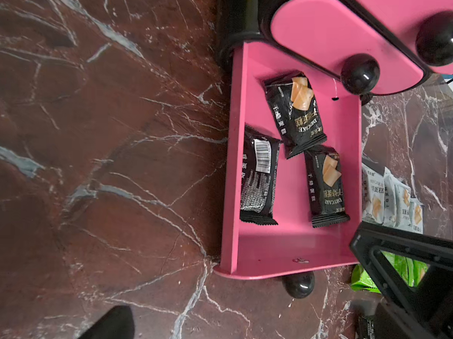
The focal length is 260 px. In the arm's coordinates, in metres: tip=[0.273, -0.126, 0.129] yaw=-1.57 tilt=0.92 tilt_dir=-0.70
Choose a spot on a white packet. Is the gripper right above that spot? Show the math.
White packet: at (373, 182)
Going straight down, the gripper lands at: (148, 270)
Error right in the image ≈ 0.291 m
Error up in the image ≈ 0.081 m
Image right, in the arm's axes = (cos(yaw), sin(yaw)) = (cos(-1.57), sin(-1.57)) = (0.001, -1.000)
Image up, in the arm's axes = (-sin(yaw), cos(yaw)) = (1.000, 0.001)
Move = error right × image right + error up × image up = 0.291 × (0.001, -1.000) + 0.081 × (1.000, 0.001) = (0.081, -0.291) m
Target = tip + move = (0.273, -0.126) + (0.081, -0.291) = (0.354, -0.417) m
Distance to move = √(0.081² + (-0.291)²) = 0.302 m
Lined up (within 0.02 m)? 0.302 ≥ 0.02, so no
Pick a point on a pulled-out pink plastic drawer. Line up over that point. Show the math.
Pulled-out pink plastic drawer: at (262, 251)
Going straight down, the gripper lands at: (148, 270)
Error right in the image ≈ 0.095 m
Error up in the image ≈ 0.006 m
Image right, in the arm's axes = (cos(yaw), sin(yaw)) = (cos(-1.57), sin(-1.57)) = (0.001, -1.000)
Image up, in the arm's axes = (-sin(yaw), cos(yaw)) = (1.000, 0.001)
Move = error right × image right + error up × image up = 0.095 × (0.001, -1.000) + 0.006 × (1.000, 0.001) = (0.006, -0.095) m
Target = tip + move = (0.273, -0.126) + (0.006, -0.095) = (0.279, -0.221) m
Distance to move = √(0.006² + (-0.095)²) = 0.095 m
Already lined up (within 0.02 m)? 0.095 ≥ 0.02, so no
